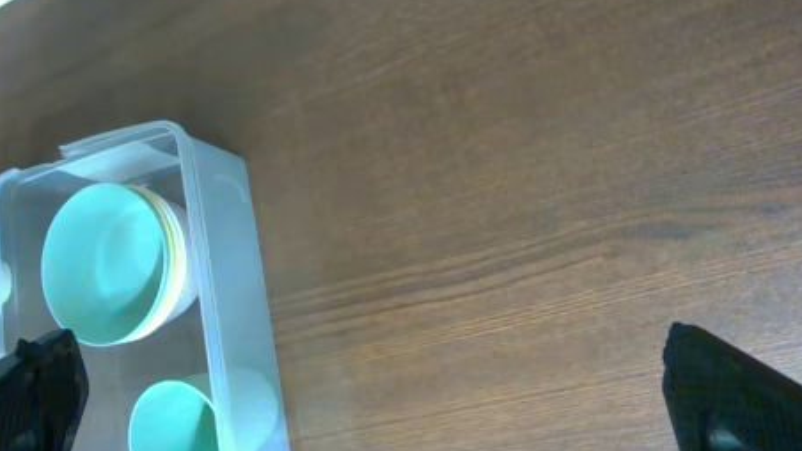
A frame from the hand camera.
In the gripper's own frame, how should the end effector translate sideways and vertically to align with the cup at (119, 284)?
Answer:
left 20.1 centimeters; down 22.6 centimeters
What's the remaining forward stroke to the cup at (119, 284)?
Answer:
approximately 31.1 centimeters
